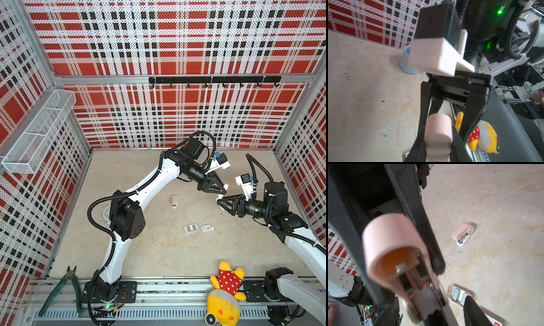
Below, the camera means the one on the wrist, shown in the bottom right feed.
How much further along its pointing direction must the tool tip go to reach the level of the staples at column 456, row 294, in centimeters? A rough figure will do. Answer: 15
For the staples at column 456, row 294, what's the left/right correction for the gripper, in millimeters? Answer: right by 68
